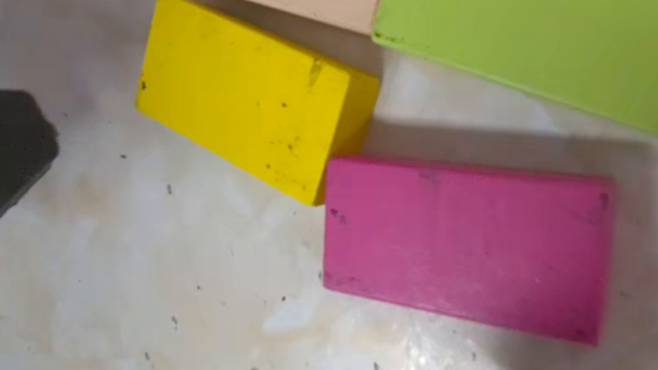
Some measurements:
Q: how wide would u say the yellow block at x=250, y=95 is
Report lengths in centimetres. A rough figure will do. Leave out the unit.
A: 3
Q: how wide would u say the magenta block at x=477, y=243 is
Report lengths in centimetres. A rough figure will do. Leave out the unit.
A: 3
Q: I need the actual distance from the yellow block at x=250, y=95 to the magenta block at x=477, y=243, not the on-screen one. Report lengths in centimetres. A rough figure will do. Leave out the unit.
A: 6
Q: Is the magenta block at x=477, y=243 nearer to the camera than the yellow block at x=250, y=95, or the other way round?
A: magenta block
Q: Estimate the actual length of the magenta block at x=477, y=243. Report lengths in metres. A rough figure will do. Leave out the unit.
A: 0.06
